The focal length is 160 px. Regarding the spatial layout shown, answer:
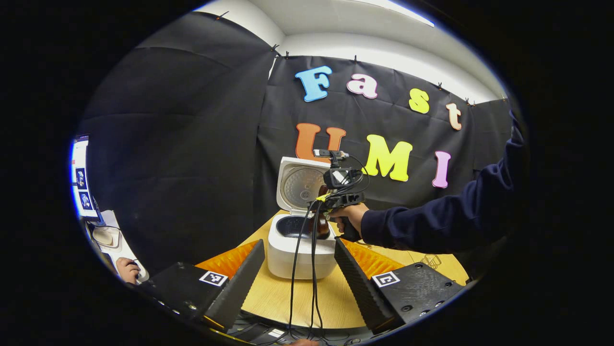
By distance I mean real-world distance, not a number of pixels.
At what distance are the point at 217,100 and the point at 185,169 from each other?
43.4 cm

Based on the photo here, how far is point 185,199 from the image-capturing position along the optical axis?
0.596 metres

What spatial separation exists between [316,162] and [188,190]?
650 mm

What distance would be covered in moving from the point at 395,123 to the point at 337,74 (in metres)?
0.548

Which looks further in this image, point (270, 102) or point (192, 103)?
point (270, 102)

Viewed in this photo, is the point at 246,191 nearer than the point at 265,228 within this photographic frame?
No

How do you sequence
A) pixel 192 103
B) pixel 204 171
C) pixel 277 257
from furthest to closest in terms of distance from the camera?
pixel 204 171 → pixel 192 103 → pixel 277 257

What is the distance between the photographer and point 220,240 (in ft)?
2.627

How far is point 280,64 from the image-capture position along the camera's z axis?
0.859 m

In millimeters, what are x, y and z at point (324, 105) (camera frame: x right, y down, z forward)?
(116, -508, 890)

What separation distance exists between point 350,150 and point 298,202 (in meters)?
0.524

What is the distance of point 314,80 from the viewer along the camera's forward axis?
0.867 metres

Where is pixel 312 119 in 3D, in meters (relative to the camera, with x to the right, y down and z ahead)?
(0.041, -0.396, 0.912)

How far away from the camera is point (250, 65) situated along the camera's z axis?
690 millimetres

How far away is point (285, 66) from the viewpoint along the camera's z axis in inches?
34.15

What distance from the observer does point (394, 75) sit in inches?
30.22

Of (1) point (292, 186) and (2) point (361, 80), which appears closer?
(1) point (292, 186)

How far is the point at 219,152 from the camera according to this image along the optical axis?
2.391 feet

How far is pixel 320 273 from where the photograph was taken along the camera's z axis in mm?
356

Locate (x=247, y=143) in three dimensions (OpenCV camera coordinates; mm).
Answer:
(-363, -223, 882)

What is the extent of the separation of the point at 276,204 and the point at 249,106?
75.0cm

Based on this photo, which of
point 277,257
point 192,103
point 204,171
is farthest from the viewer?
point 204,171

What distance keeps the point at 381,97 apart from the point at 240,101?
35.57 inches
